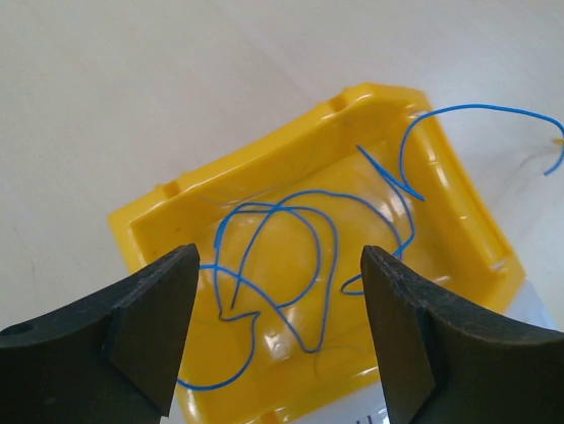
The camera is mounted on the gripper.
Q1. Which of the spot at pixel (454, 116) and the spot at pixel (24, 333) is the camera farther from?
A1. The spot at pixel (454, 116)

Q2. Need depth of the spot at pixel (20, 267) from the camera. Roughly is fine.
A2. Roughly 28 cm

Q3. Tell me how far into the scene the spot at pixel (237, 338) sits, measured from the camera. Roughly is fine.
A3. Roughly 25 cm

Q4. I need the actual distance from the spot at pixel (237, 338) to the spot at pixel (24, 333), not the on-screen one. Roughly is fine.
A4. Roughly 19 cm

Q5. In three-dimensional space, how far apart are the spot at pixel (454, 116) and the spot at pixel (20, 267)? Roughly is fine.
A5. Roughly 31 cm

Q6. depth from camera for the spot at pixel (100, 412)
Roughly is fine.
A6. Roughly 8 cm

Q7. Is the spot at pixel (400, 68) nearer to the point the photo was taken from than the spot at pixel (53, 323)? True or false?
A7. False

